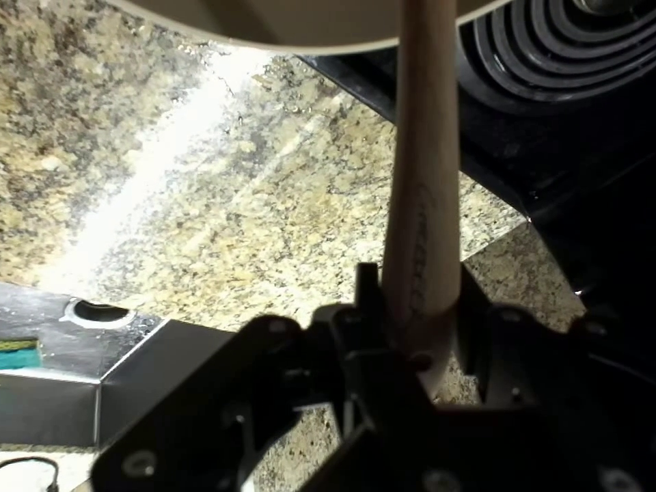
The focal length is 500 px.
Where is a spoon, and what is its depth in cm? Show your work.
Position in the image: (427, 150)
Endpoints: (390, 198), (458, 198)
Apparent span = 458 − 390 = 68 px
Actual span ≈ 1.9 cm
Depth = focal length × actual span ÷ apparent span = 500 × 1.9 ÷ 68 = 14.0 cm
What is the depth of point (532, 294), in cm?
57.6
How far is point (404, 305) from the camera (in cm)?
14.0
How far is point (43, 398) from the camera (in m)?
1.001
